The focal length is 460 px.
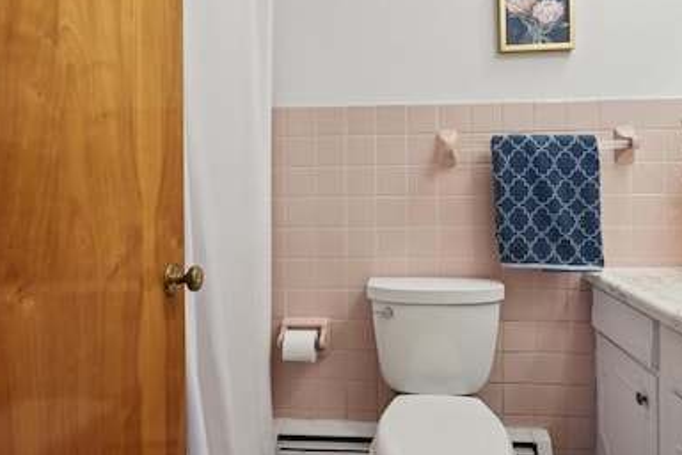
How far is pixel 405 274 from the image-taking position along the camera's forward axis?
1626mm

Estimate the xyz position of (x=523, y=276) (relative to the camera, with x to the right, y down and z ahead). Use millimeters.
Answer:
(627, 161, 1560)

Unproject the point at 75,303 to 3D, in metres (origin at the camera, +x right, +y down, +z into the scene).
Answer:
(-0.34, 0.09, 0.64)

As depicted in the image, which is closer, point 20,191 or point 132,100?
point 20,191

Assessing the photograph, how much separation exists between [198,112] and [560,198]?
110cm

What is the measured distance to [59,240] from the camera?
0.61 m

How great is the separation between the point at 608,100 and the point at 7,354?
167 cm

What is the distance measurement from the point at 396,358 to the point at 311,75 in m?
1.00

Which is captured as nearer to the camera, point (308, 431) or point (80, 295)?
point (80, 295)

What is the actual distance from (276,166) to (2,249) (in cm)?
118

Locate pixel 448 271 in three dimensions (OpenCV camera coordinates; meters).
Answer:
(0.38, 0.14, 1.60)

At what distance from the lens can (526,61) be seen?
151 cm

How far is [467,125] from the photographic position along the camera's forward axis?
1558 millimetres

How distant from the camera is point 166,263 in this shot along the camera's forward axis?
2.77 feet

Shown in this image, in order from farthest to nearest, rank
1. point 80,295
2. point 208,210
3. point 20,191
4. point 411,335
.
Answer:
point 411,335, point 208,210, point 80,295, point 20,191

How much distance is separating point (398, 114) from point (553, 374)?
1.03m

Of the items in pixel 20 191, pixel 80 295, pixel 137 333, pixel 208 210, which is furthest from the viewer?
pixel 208 210

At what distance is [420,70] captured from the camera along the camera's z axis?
1.57 m

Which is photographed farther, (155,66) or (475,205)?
(475,205)

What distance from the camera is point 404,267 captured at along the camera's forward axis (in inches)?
64.0

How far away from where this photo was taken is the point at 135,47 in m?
0.72

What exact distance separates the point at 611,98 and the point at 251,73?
47.0 inches

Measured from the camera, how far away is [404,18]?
155cm
